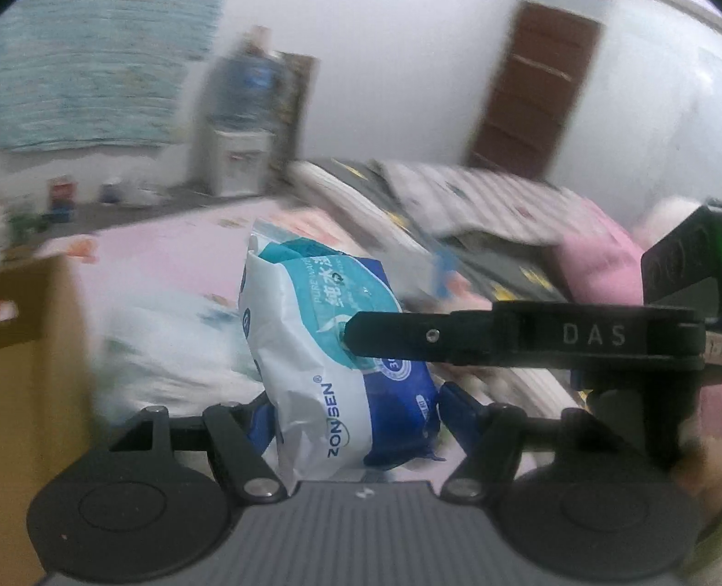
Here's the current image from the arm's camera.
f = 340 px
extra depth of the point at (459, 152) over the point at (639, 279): 216.5 cm
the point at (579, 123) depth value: 187.5 cm
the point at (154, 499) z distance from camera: 4.8 cm
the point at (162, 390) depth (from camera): 20.7 cm
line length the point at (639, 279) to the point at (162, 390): 68.8 cm
